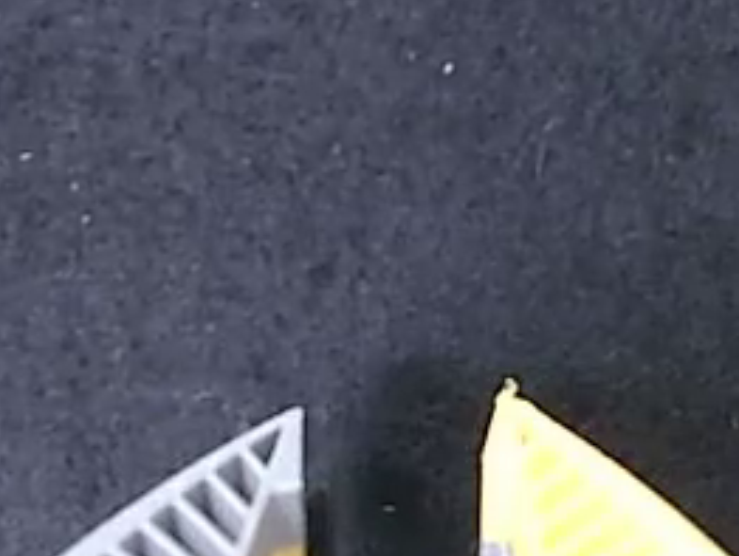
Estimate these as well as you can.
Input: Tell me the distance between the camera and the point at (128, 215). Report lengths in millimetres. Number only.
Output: 128
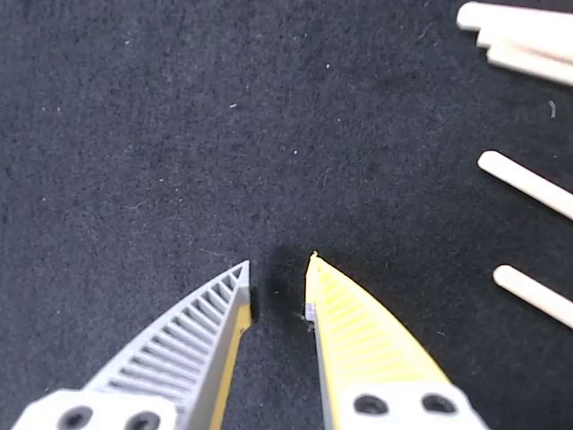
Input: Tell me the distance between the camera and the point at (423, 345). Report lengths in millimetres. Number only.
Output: 118
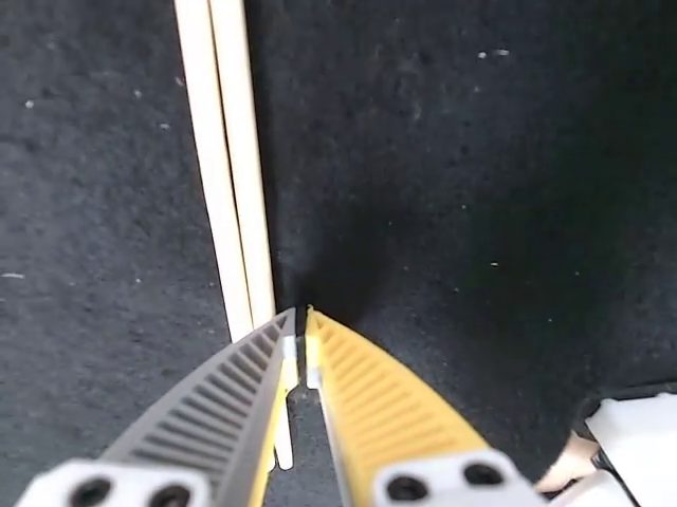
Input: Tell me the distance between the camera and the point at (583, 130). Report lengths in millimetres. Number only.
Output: 102
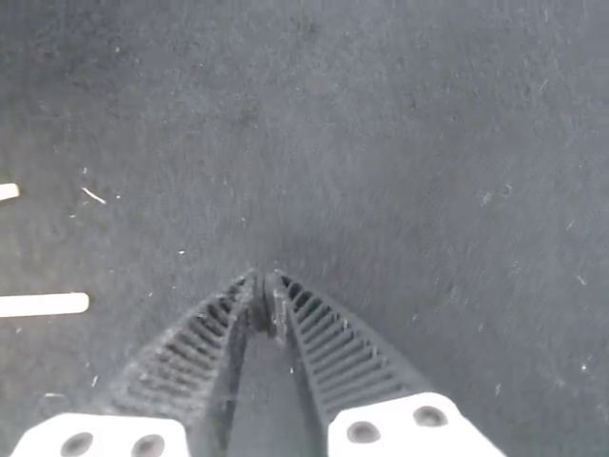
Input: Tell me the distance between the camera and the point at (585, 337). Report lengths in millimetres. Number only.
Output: 155
